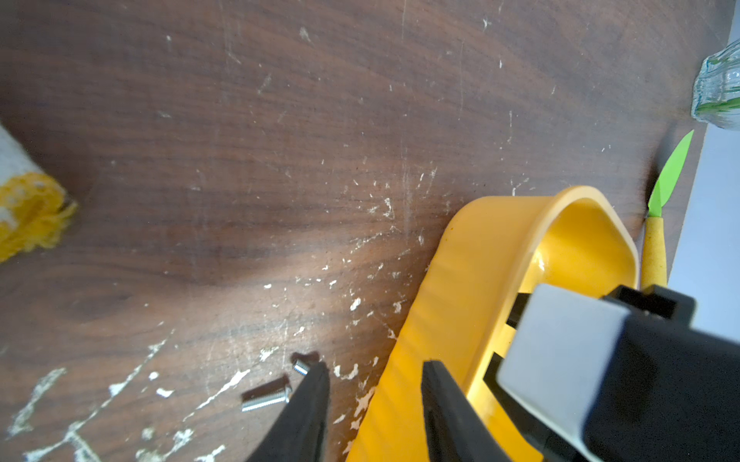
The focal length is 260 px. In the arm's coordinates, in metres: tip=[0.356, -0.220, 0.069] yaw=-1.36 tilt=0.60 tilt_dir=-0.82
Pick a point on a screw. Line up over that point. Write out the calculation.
Screw: at (268, 398)
Going straight down, the gripper lands at: (321, 310)
Offset right in the image ≈ -0.030 m
Offset up in the image ≈ -0.039 m
Image right, in the arm's axes = (cos(yaw), sin(yaw)) = (cos(-1.36), sin(-1.36)) = (0.209, -0.978)
Image up, in the arm's axes = (-sin(yaw), cos(yaw)) = (0.978, 0.209)
Move = offset right * image right + offset up * image up = -0.030 * (0.209, -0.978) + (-0.039) * (0.978, 0.209) = (-0.044, 0.021) m
Target = tip + move = (0.356, -0.220) + (-0.044, 0.021) = (0.312, -0.199) m
Length of the move = sqrt((-0.044)^2 + 0.021^2) = 0.049 m
Lined up already (within 0.02 m)? 0.049 >= 0.02, so no
